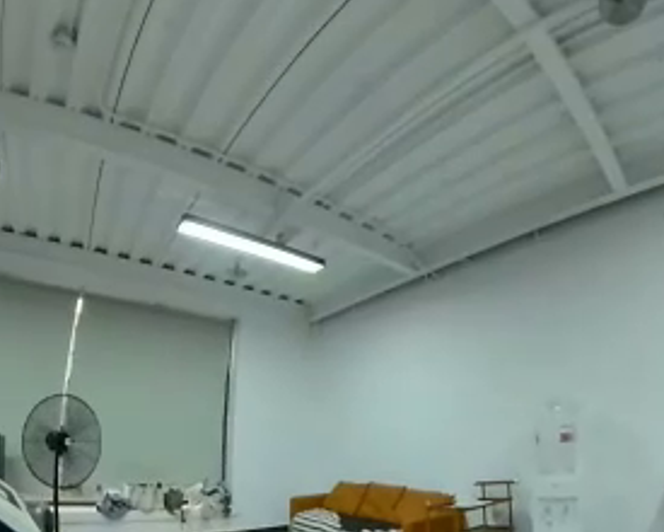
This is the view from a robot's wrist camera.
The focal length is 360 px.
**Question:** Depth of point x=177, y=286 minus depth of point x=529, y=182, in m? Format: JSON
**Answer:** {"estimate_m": 1.6}

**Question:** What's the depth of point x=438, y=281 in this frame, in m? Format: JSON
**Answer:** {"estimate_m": 3.6}

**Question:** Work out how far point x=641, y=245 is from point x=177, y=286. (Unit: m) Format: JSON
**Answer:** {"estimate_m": 4.5}

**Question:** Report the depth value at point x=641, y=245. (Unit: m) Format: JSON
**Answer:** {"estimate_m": 2.1}

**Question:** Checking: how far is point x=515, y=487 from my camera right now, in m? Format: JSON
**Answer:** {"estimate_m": 2.2}

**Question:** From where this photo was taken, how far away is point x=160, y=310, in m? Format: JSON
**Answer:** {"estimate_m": 4.1}

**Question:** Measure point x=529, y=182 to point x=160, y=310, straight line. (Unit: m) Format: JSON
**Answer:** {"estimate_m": 3.9}

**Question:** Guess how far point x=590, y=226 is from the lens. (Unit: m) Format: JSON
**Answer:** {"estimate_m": 2.5}

